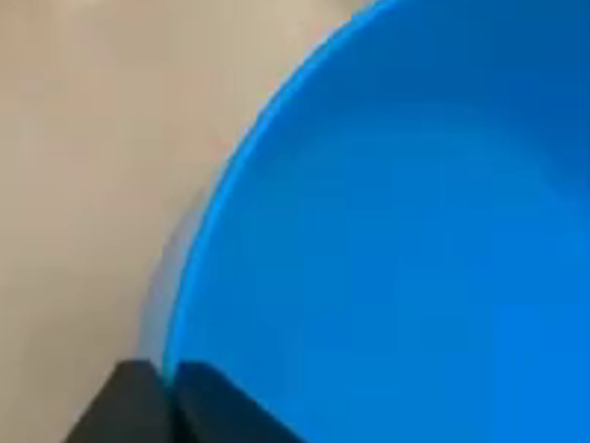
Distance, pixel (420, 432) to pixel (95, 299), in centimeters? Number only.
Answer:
10.3
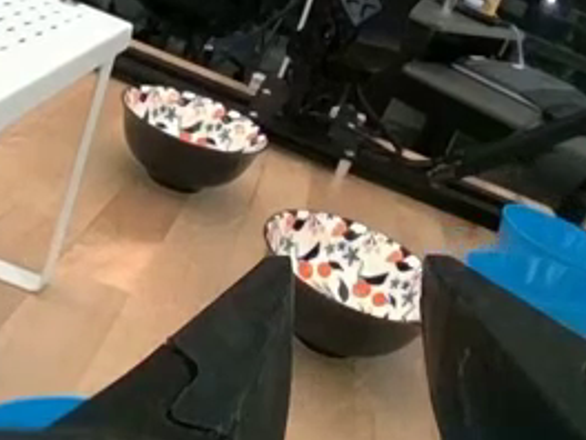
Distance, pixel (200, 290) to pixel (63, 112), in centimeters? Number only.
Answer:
25.6
